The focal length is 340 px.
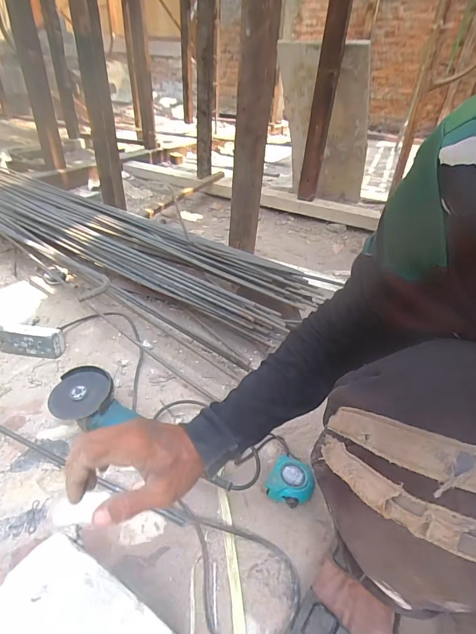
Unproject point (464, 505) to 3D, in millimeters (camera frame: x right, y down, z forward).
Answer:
(85, 71, 128)

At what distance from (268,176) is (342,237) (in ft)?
2.523

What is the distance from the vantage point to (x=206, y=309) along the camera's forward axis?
80.6cm

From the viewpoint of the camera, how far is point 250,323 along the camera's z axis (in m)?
0.755

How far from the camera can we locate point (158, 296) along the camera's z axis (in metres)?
0.947

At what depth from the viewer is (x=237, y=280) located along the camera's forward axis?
33.72 inches

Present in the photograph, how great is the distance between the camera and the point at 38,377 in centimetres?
71.2

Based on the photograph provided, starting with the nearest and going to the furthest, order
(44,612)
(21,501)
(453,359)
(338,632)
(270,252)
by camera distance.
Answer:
(453,359), (44,612), (338,632), (21,501), (270,252)

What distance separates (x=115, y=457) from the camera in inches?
11.62

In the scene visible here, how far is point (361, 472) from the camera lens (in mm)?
157

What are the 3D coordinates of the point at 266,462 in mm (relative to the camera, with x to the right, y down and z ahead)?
(49, 248, 580)

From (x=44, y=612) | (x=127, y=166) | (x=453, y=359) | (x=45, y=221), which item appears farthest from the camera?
(x=127, y=166)

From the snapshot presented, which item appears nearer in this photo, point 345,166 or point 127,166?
point 345,166

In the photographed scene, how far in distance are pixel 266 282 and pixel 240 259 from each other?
92 millimetres

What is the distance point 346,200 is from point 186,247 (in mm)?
1066

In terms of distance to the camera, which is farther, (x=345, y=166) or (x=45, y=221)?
(x=345, y=166)

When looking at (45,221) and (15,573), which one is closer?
(15,573)

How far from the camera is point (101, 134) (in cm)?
110.6

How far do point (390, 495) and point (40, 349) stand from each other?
0.789 m

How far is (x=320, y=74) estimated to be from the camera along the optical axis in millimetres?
1225

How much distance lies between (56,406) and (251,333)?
1.331 feet

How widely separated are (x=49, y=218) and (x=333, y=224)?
1.039m

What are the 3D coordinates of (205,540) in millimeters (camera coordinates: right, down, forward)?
(-46, 318, 485)
